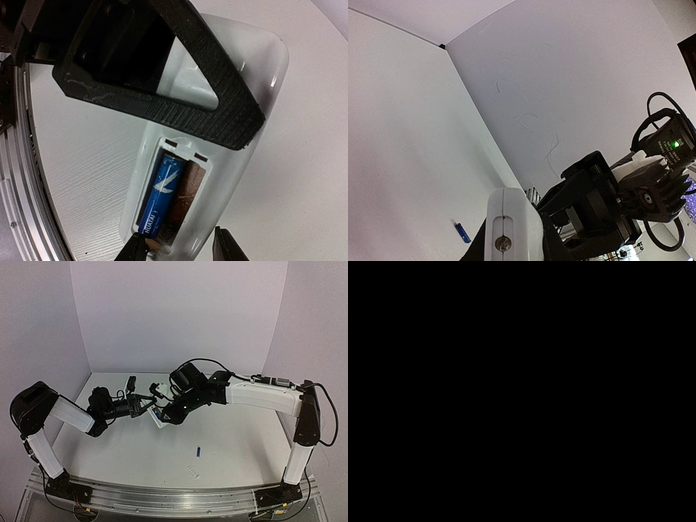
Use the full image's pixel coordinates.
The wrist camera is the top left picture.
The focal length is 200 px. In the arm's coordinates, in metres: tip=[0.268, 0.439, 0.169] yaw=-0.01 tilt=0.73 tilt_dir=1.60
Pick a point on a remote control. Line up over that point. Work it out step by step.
Remote control: pixel (231, 168)
Going straight down, the gripper lands at: (179, 240)
Offset right in the image ≈ 0.021 m
Offset up in the image ≈ 0.034 m
Image right, in the arm's axes = (cos(yaw), sin(yaw)) = (cos(-0.01), sin(-0.01)) = (1.000, -0.010)
Image up, in the arm's axes = (-sin(yaw), cos(yaw)) = (0.010, 1.000)
Move = offset right · image right + offset up · image up = 0.021 · (1.000, -0.010) + 0.034 · (0.010, 1.000) = (0.021, 0.034) m
New position = tip + move = (0.268, 0.439) + (0.021, 0.034) = (0.289, 0.473) m
Length of the move = √(0.021² + 0.034²) = 0.040 m
Lined up before the move (within 0.02 m)? 0.040 ≥ 0.02, so no
